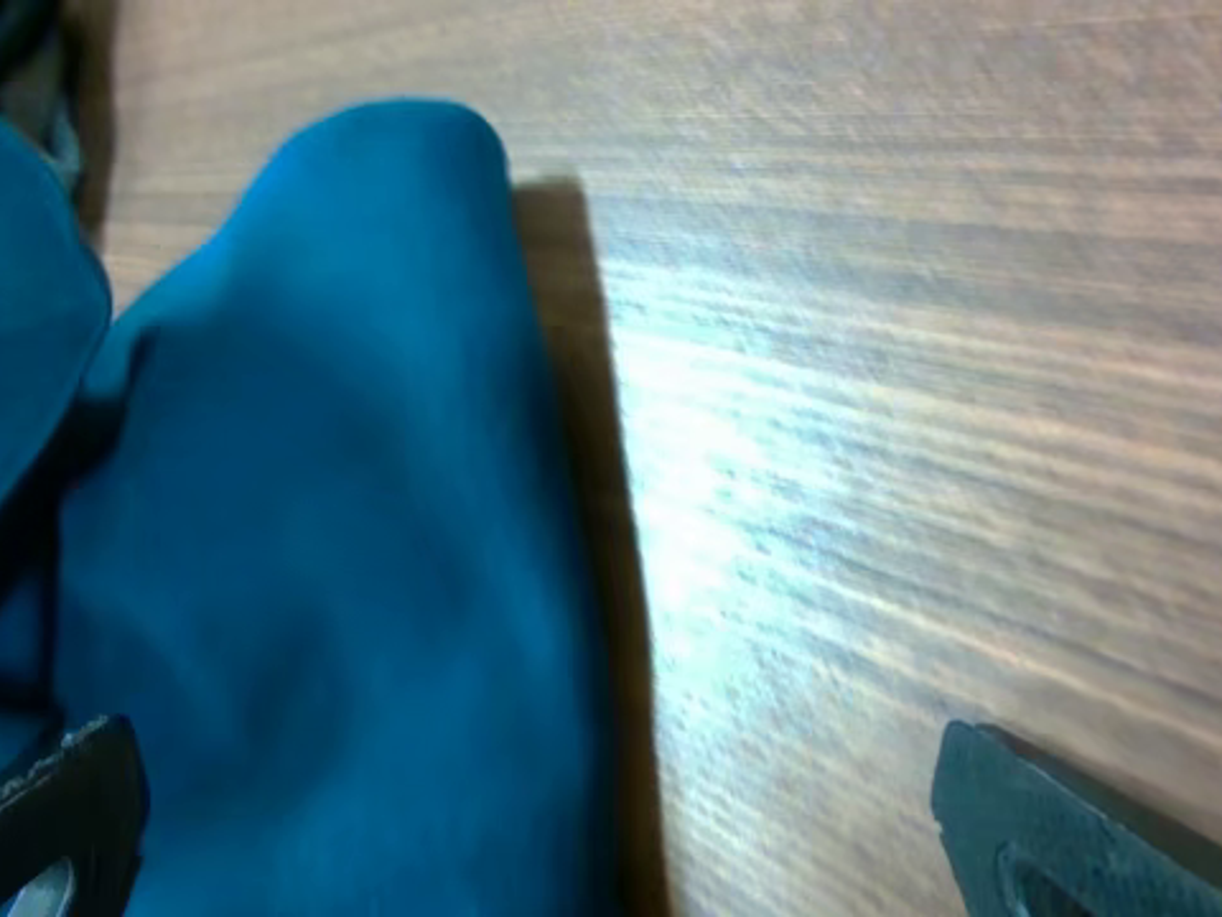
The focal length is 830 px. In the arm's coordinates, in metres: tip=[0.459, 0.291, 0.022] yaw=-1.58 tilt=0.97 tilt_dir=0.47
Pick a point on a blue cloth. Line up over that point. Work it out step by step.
Blue cloth: at (360, 556)
Spot straight below the gripper: (689, 769)
Error right in the image ≈ -0.055 m
Error up in the image ≈ 0.036 m
Image right, in the arm's axes = (cos(yaw), sin(yaw)) = (cos(-1.58), sin(-1.58)) = (-0.009, -1.000)
Image up, in the arm's axes = (-sin(yaw), cos(yaw)) = (1.000, -0.009)
Move = error right × image right + error up × image up = -0.055 × (-0.009, -1.000) + 0.036 × (1.000, -0.009) = (0.036, 0.055) m
Target = tip + move = (0.459, 0.291) + (0.036, 0.055) = (0.495, 0.346) m
Length of the move = √(0.036² + 0.055²) = 0.066 m
Lined up before moving (within 0.02 m)? 0.066 ≥ 0.02, so no
